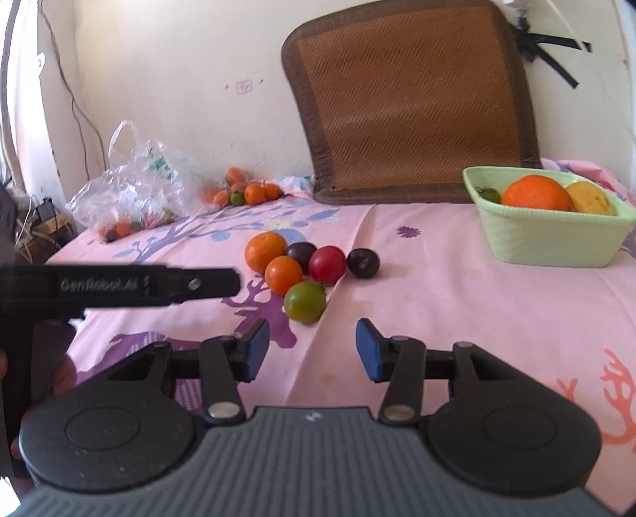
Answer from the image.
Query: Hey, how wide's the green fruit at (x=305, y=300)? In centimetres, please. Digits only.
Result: 3
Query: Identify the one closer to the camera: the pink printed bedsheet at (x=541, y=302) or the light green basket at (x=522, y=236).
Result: pink printed bedsheet
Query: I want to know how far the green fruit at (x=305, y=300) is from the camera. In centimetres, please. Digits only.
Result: 19
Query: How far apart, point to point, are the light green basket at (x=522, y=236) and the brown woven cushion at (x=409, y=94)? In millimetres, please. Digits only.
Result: 306
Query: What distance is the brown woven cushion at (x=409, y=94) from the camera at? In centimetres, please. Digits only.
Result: 38
